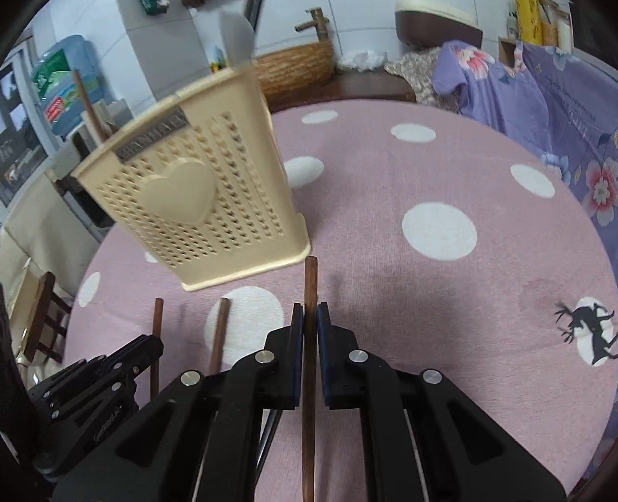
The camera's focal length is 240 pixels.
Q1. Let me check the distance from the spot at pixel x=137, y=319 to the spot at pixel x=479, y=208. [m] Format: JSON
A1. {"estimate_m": 0.371}

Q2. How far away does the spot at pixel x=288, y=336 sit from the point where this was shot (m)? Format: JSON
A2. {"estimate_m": 0.092}

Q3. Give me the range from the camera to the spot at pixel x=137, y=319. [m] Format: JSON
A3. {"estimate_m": 0.204}

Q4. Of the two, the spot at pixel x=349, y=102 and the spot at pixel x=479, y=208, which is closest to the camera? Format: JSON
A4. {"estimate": "spot at pixel x=479, y=208"}

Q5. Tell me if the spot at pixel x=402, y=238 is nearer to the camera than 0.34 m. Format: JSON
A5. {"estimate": true}

